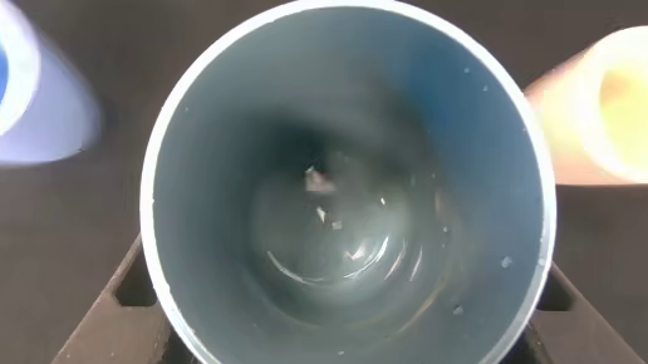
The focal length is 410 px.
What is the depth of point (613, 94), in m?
0.232
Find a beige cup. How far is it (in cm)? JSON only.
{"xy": [629, 102], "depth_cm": 23.3}
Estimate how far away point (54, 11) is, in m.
0.287
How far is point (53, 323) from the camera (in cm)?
27.1
